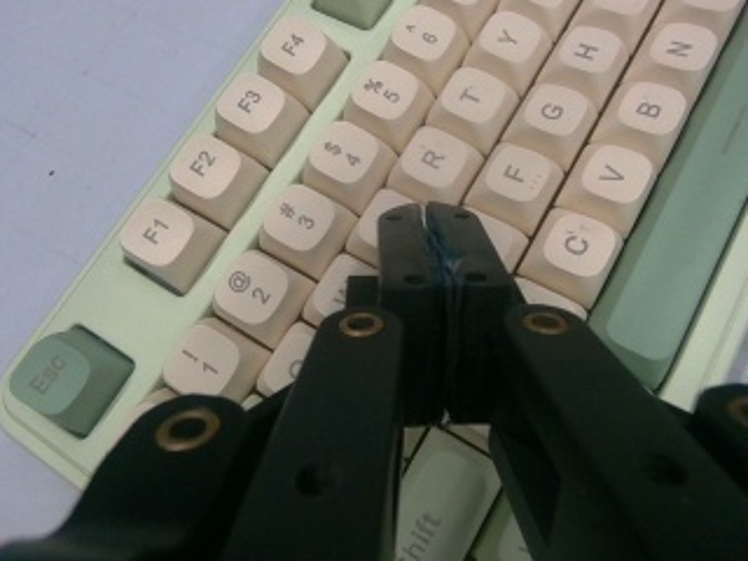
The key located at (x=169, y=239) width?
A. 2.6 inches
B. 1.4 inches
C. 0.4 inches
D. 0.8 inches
D
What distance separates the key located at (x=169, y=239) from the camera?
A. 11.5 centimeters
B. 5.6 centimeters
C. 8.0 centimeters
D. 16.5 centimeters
A
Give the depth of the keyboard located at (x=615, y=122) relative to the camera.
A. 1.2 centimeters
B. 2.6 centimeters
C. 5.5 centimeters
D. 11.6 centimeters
D
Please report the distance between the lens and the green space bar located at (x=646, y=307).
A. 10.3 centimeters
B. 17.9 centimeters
A
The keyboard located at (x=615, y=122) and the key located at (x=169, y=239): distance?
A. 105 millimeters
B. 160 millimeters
A
